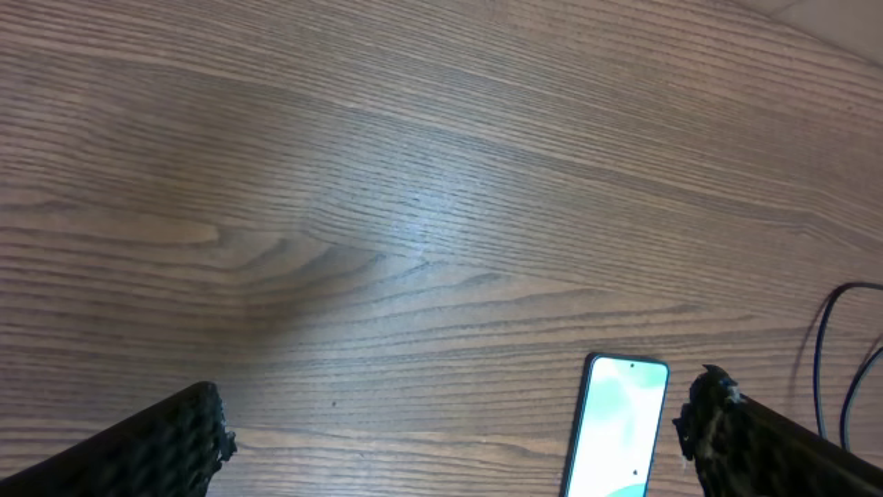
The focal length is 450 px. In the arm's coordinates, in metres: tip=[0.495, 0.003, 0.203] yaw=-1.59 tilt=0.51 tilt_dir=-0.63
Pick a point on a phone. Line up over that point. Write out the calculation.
Phone: pixel (624, 387)
Going straight down, the gripper lands at: (344, 288)
Gap right in the image ~ 0.216 m
Gap up in the image ~ -0.085 m
Image right, in the arm's axes = (cos(yaw), sin(yaw)) = (cos(-1.59), sin(-1.59)) = (-0.019, -1.000)
Image up, in the arm's axes = (-sin(yaw), cos(yaw)) = (1.000, -0.019)
Move = gap right * image right + gap up * image up = 0.216 * (-0.019, -1.000) + (-0.085) * (1.000, -0.019) = (-0.089, -0.214) m
Goal = tip + move = (0.495, 0.003) + (-0.089, -0.214) = (0.406, -0.211) m
Distance to move = sqrt((-0.089)**2 + (-0.214)**2) = 0.232 m
Already lined up (within 0.02 m)? 0.232 >= 0.02, so no
